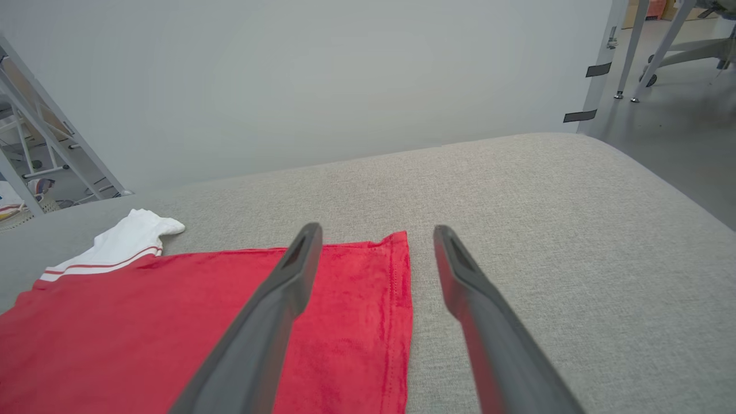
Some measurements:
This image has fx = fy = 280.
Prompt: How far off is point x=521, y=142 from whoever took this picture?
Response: Around 42.0 centimeters.

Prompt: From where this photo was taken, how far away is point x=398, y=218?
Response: Around 30.9 centimeters.

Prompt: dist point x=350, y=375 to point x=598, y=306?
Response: Somewhere around 18.8 centimeters.

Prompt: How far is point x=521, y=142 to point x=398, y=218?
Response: I get 25.2 centimeters.

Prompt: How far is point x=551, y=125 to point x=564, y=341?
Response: About 58.0 centimeters.

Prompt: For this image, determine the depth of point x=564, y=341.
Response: About 18.9 centimeters.

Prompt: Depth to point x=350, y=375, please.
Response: Looks like 19.2 centimeters.

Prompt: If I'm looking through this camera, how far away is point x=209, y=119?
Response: Close to 63.9 centimeters.

